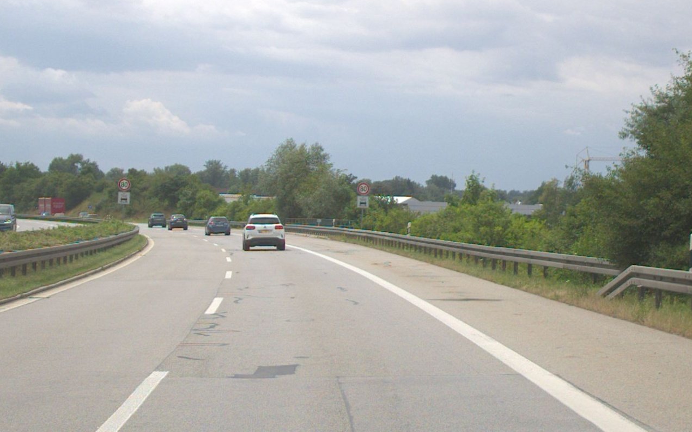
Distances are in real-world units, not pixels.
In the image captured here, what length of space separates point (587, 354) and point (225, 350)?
4.33 m

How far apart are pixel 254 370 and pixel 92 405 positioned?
3.82 meters

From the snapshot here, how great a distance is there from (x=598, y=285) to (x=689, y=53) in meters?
4.33

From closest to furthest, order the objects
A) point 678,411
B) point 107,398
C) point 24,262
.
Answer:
point 678,411, point 107,398, point 24,262

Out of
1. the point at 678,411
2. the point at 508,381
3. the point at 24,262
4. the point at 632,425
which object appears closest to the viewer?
the point at 632,425

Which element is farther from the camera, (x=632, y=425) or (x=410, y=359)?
(x=410, y=359)

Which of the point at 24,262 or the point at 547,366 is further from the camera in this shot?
the point at 24,262

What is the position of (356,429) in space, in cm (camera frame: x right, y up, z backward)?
(7, -156, -1372)

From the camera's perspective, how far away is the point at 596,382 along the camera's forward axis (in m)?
17.6

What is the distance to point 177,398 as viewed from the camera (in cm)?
1621

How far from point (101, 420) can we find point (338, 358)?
21.5 ft

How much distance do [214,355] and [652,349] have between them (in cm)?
508

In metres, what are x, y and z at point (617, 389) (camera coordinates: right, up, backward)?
(2.43, -1.55, -16.75)

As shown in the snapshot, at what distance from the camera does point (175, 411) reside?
49.4 feet

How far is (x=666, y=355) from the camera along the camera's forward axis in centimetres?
2077

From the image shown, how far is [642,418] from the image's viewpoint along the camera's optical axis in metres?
14.3

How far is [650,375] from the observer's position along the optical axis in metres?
18.2

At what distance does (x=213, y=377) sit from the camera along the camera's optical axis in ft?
60.3

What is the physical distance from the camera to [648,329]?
2546 centimetres

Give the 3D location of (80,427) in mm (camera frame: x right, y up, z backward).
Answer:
(-1979, -1569, -13874)

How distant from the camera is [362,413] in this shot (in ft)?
48.7

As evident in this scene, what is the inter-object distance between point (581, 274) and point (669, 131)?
4189 millimetres

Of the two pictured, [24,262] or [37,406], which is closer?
[37,406]
